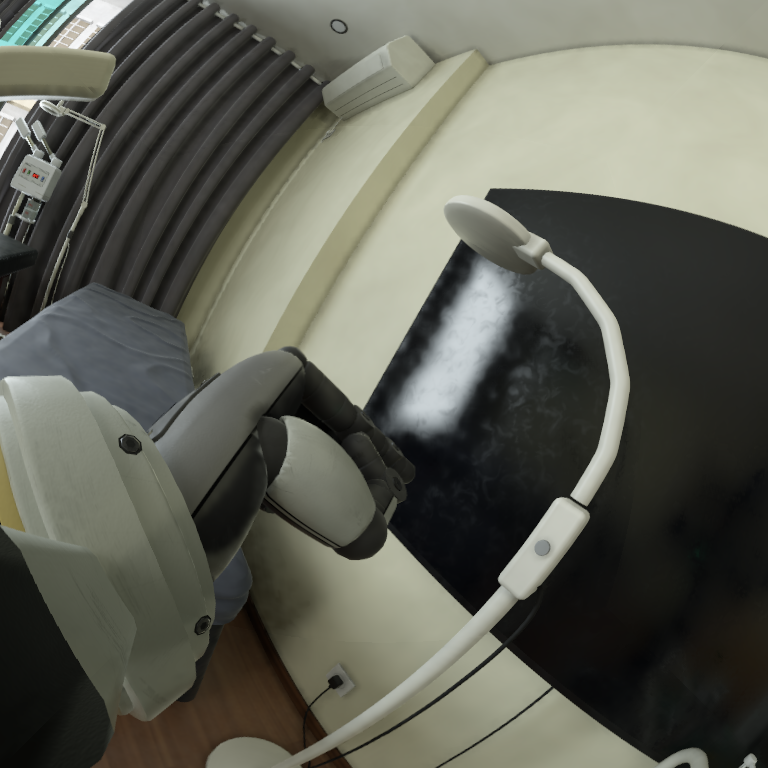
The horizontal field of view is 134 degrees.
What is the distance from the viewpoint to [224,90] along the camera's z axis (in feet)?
4.770

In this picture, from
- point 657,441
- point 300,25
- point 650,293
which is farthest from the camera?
point 300,25

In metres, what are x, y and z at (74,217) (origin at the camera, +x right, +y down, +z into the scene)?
(-2.005, -1.079, 1.254)

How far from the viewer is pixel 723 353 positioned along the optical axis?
31.9 centimetres

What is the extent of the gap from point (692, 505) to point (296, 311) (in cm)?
130.6

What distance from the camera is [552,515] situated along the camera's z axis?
0.883ft

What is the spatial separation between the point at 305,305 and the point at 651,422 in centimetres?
118.4

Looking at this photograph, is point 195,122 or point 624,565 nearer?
point 624,565

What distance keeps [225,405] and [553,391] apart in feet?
1.839

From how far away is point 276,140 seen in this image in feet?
6.021

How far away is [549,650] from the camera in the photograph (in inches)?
14.05

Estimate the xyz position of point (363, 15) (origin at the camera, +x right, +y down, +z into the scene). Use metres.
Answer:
(-0.122, -2.195, 1.062)

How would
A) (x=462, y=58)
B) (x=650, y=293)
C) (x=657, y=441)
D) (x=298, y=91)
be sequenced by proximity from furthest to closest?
1. (x=298, y=91)
2. (x=462, y=58)
3. (x=650, y=293)
4. (x=657, y=441)

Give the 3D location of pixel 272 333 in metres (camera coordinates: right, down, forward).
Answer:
(-0.432, -0.196, 1.216)

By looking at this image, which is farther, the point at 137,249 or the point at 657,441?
the point at 137,249

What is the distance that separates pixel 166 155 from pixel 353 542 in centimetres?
252.0

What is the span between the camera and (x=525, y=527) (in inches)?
18.70

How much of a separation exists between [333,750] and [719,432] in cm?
121.5

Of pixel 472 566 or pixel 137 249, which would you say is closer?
pixel 472 566

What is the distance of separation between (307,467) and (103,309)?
1.590 meters

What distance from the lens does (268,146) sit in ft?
6.006

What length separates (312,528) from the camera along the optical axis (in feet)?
0.256

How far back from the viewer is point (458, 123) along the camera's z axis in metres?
1.120
